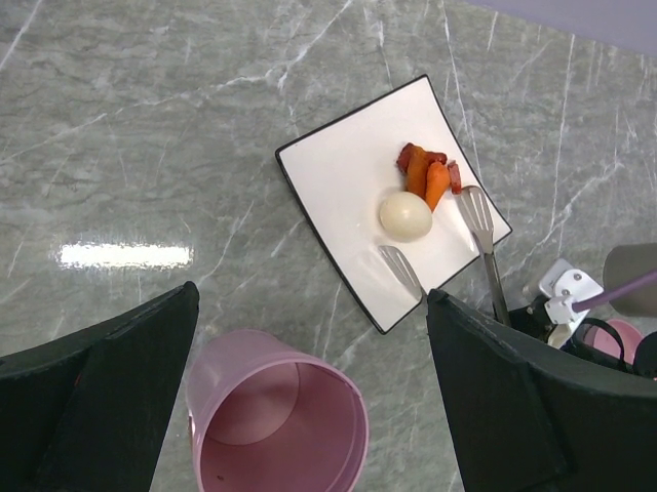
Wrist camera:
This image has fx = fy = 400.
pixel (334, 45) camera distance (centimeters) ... 44.8
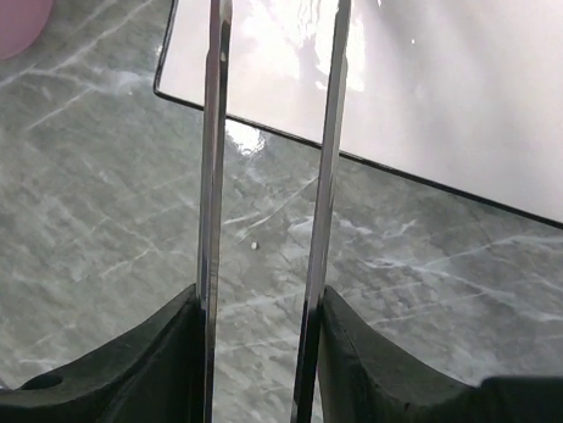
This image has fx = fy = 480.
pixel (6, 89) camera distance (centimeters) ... 30.1
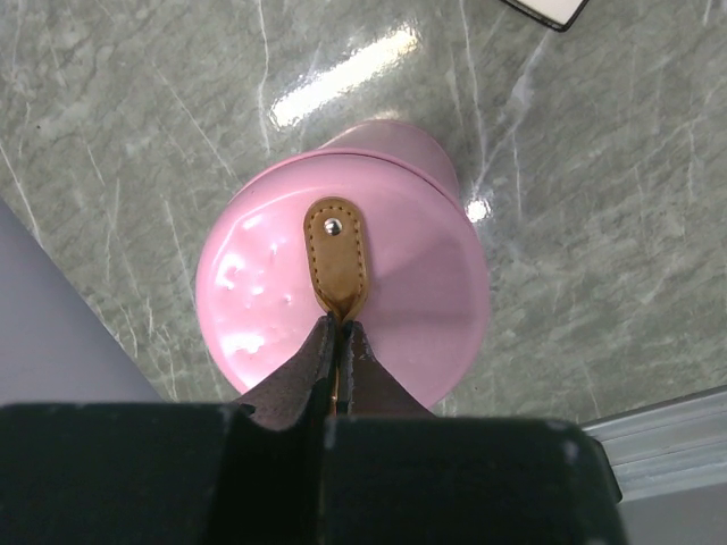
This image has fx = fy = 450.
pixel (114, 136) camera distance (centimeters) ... 32.6
